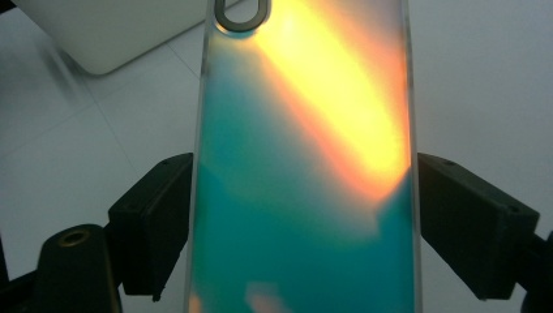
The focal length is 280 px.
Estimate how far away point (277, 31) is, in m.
0.087
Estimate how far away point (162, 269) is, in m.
0.068
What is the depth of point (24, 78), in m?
0.308
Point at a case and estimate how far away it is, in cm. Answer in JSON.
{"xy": [307, 162], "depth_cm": 8.0}
